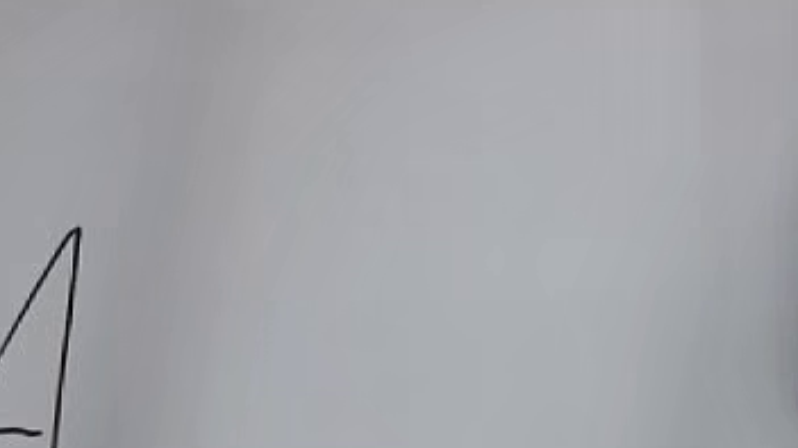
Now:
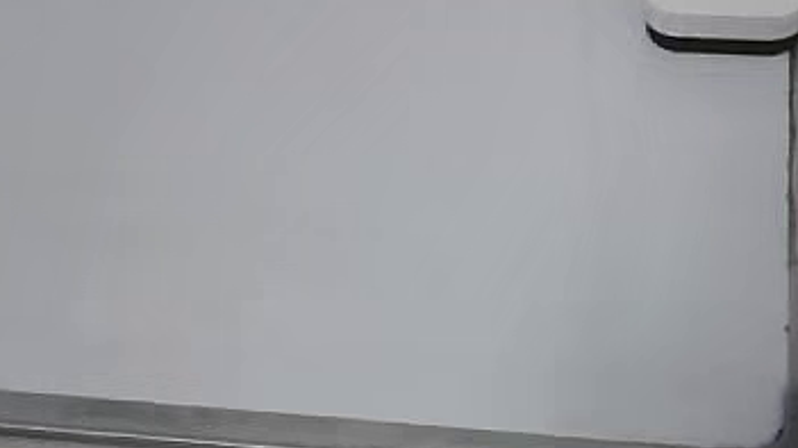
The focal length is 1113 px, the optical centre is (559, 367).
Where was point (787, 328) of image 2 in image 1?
out of view
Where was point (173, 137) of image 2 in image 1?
out of view
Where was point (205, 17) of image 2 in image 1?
[424, 397]
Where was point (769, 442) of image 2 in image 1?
out of view
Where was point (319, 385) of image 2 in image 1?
out of view
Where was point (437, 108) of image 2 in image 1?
out of view
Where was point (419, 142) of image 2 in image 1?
out of view
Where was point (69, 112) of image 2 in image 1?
out of view
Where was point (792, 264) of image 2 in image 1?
out of view
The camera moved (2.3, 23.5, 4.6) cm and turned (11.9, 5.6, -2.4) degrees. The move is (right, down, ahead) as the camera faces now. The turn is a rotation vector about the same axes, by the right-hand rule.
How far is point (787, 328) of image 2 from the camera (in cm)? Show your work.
Same point in image 1: out of view, so can't triangulate
Depth by eye ~ 33.6 cm
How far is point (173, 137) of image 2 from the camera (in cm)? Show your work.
Same point in image 1: out of view, so can't triangulate
Depth by eye ~ 38.7 cm
